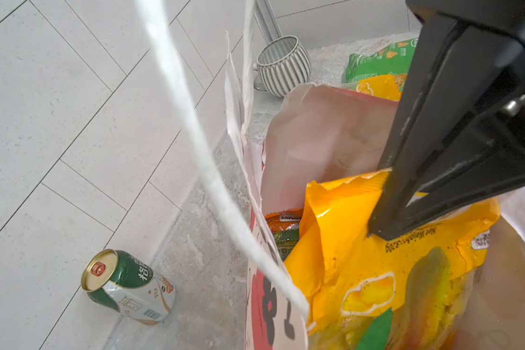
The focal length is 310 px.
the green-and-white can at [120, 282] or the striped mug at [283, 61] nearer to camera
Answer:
The green-and-white can
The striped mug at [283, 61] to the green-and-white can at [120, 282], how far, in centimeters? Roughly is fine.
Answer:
Roughly 44 centimeters
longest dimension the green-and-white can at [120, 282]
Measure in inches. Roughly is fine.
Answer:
Roughly 5 inches
